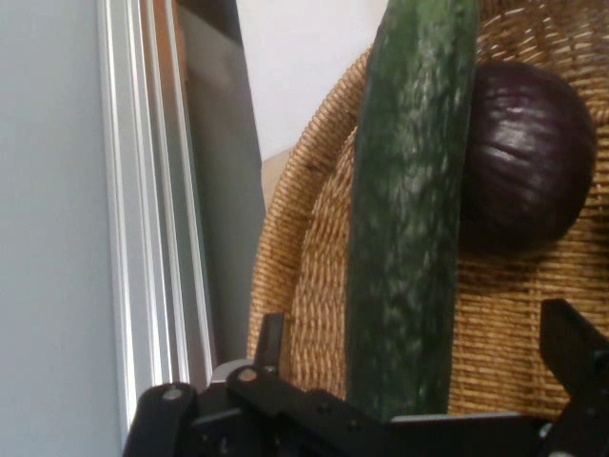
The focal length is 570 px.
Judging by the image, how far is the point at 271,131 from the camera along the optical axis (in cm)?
35.0

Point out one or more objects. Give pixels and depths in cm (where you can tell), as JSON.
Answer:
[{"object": "purple onion", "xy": [523, 157], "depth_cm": 20.9}, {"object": "long cucumber", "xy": [409, 219]}]

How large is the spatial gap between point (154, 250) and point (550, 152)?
0.282m

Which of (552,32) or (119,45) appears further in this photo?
(119,45)

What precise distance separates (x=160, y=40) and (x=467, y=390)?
1.291 feet

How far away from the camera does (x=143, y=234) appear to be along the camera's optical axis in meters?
0.417

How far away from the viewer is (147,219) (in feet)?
1.378

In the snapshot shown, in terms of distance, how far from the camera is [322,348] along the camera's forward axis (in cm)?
27.2

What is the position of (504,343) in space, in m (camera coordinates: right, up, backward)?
(0.089, -0.052, -0.260)

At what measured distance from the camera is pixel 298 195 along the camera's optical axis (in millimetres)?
270

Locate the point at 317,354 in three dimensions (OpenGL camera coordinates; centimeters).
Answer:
(0.6, -6.0, -27.2)

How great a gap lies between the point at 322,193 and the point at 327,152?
2.0 centimetres

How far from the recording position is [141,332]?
0.390m

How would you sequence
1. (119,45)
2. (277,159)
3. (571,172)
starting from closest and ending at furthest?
(571,172) < (277,159) < (119,45)

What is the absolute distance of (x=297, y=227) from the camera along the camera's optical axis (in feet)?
0.896

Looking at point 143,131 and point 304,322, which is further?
point 143,131

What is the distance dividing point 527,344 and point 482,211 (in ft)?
0.243

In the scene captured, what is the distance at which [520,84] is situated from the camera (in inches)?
8.55
